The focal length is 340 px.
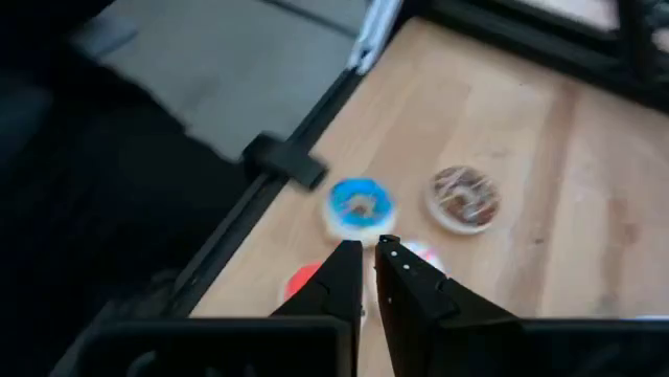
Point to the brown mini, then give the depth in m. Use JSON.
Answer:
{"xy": [466, 196], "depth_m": 0.220}

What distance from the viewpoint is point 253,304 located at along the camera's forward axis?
184 mm

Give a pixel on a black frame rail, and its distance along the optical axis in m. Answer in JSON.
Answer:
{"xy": [282, 162], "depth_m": 0.223}

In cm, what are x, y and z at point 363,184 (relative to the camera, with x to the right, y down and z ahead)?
(1.7, -0.3, 20.9)

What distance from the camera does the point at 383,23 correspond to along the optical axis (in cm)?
26.0

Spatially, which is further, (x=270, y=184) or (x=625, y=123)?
(x=625, y=123)

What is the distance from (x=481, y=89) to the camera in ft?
0.94

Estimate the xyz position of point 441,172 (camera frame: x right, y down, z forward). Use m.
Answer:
(0.072, -0.012, 0.229)

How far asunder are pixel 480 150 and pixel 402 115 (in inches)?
2.51

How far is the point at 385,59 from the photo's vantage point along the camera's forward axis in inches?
11.55

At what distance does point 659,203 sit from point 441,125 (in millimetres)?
166

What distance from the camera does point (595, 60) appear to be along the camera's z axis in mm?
296

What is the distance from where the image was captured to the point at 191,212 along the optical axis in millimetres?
239

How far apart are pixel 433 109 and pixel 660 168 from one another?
18.2cm

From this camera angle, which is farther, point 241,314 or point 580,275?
point 580,275

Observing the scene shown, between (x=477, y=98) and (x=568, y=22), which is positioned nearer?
(x=477, y=98)

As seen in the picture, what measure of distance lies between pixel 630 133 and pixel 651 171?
0.04 metres

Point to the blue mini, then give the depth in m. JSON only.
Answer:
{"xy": [360, 202], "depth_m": 0.204}

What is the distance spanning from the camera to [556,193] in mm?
239

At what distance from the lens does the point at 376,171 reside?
9.22 inches
